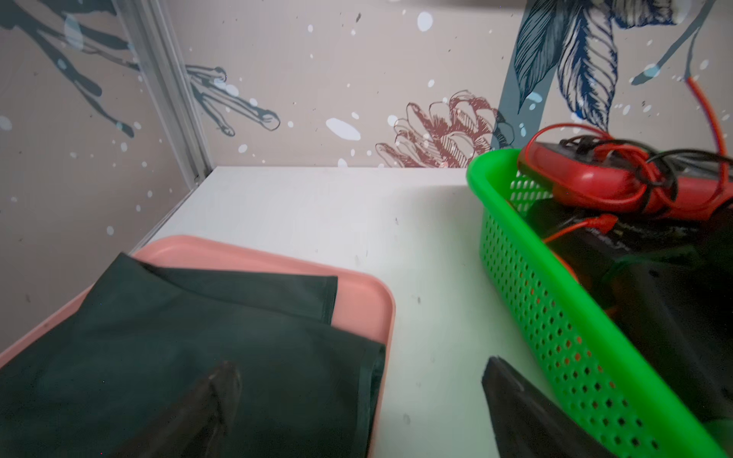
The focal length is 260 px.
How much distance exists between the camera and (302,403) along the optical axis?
0.529 ft

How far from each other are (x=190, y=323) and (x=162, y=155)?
33.7 centimetres

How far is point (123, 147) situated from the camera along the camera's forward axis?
1.136 feet

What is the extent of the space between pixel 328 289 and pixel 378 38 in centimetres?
37.2

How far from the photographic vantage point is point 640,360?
0.341 ft

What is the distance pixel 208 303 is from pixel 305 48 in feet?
1.233

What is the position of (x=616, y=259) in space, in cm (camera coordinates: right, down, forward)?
(17.0, 2.2, 17.1)

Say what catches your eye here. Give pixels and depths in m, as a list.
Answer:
- dark green cloth (190, 333): 0.190 m
- pink tray (359, 295): 0.238 m

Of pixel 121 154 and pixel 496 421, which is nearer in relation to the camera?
pixel 496 421

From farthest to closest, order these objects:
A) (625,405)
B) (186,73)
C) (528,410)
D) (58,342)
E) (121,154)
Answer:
(186,73), (121,154), (58,342), (625,405), (528,410)

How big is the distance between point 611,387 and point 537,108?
477 mm

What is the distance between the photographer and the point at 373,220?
335 mm

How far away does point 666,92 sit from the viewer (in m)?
0.459

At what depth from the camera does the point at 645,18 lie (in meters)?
0.403

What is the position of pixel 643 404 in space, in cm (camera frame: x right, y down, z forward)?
(10.6, 6.4, 9.7)

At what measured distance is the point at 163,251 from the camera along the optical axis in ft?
0.910

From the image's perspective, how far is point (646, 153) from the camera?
0.181m

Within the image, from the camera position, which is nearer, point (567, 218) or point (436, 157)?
point (567, 218)
